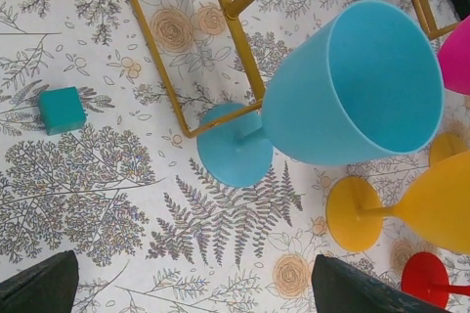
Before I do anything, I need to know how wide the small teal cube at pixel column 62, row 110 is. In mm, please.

29 millimetres

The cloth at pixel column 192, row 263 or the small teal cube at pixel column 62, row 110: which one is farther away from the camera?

The cloth

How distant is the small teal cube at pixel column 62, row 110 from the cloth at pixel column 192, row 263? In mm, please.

154 millimetres

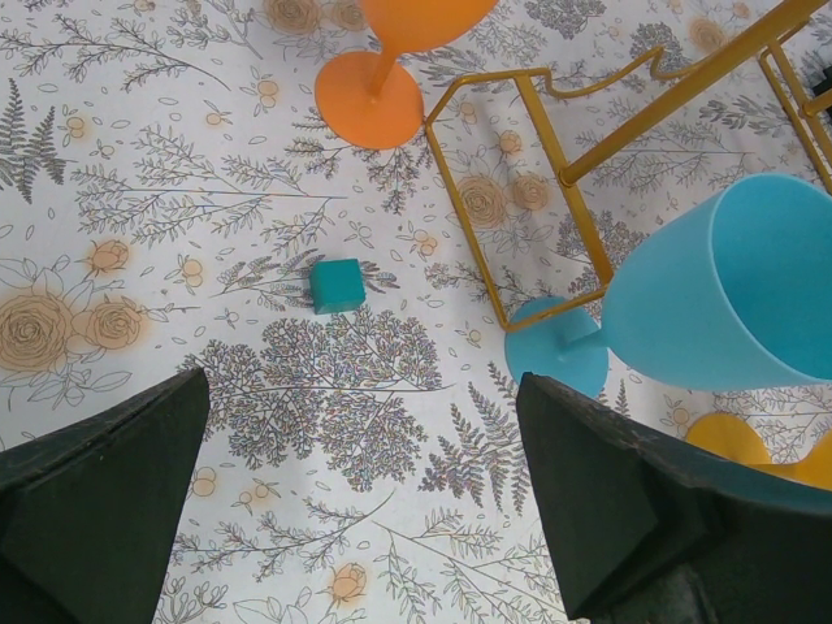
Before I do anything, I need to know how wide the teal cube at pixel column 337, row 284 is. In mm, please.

31 millimetres

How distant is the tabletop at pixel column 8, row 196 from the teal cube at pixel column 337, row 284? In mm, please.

187 millimetres

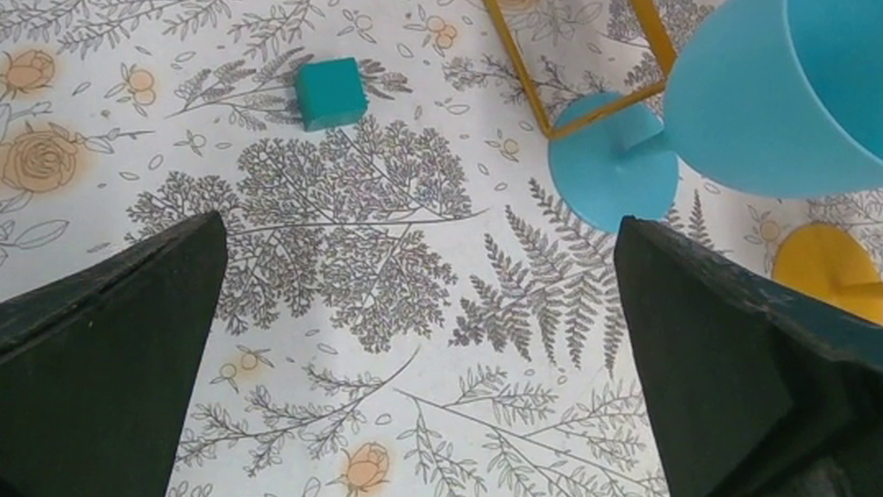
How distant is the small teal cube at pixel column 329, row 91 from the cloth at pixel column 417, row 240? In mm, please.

80 millimetres

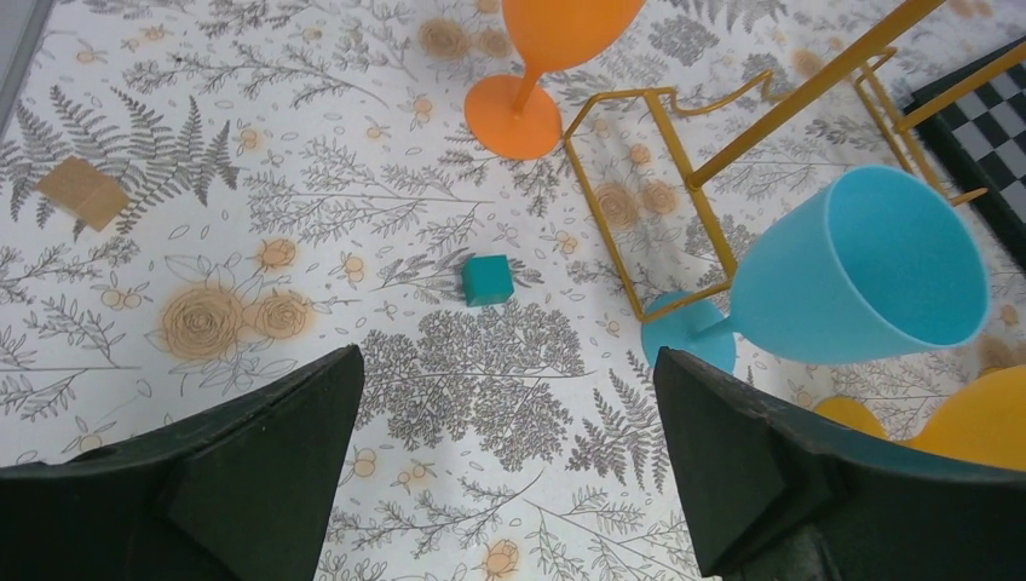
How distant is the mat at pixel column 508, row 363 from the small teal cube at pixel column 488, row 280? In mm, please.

55 millimetres

